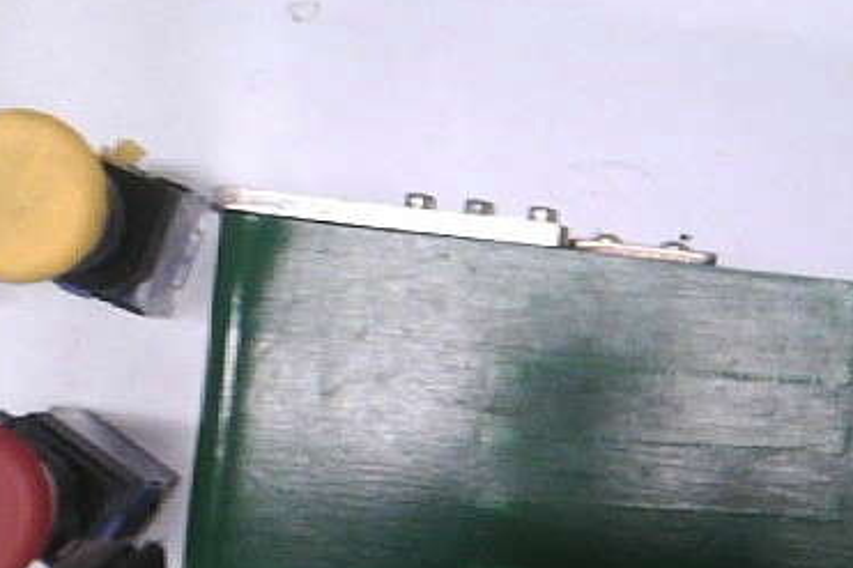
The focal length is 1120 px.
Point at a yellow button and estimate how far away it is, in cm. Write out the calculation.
Pixel: (19, 182)
Endpoints: (18, 109), (18, 281)
Span in the image = 281 - 109 = 172 px
Physical span ≈ 3.7 cm
Depth = focal length × physical span / span in the image = 1120 × 3.7 / 172 = 24.1 cm
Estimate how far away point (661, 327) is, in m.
0.248
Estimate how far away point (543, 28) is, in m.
0.321
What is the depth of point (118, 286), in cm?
28.9
